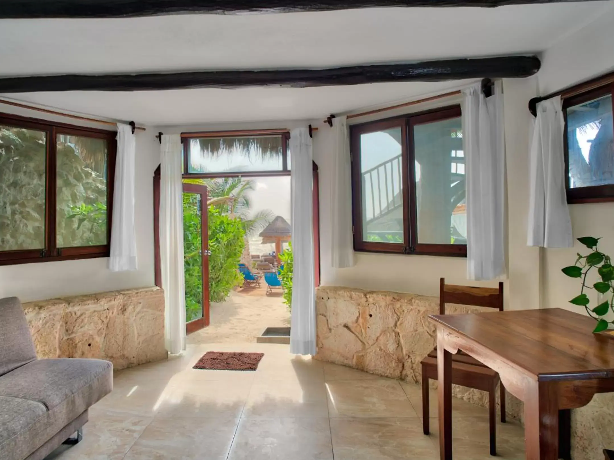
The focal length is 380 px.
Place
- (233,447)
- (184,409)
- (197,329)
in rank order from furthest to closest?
(197,329) > (184,409) > (233,447)

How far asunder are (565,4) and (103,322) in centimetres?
410

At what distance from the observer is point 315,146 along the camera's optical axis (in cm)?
403

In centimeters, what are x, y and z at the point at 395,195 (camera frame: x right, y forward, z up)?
(83, 364, 33)

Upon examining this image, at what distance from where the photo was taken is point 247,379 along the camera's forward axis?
134 inches

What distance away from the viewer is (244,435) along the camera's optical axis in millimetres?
2465

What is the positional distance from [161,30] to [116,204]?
2.12m

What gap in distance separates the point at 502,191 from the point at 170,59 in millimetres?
2485

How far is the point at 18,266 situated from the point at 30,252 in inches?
6.2

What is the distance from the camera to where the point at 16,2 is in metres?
1.74

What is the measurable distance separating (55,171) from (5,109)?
628mm

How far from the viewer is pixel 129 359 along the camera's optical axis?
3696 mm

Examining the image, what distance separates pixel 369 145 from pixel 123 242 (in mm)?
2628

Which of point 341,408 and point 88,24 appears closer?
point 88,24

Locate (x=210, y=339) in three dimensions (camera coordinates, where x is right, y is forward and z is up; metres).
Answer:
(-1.23, 4.77, -1.37)

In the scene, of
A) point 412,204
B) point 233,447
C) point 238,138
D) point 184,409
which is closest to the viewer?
point 233,447

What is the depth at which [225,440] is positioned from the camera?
7.92 ft

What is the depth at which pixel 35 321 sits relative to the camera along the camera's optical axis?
9.96ft

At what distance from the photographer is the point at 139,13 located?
179 centimetres

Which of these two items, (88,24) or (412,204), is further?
(412,204)

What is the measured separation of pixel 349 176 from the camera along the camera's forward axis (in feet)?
12.5

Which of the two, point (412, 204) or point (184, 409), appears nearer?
point (184, 409)

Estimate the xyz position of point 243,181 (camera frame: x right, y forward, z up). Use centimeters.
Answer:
(-171, 1006, 129)
